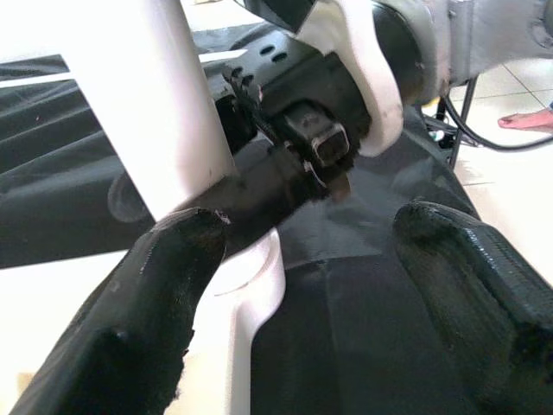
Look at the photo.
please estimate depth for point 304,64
12.5 centimetres
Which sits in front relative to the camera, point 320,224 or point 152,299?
Point 152,299
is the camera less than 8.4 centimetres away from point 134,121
No
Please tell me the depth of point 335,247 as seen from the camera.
28.2 centimetres
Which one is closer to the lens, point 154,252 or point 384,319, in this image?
Point 154,252
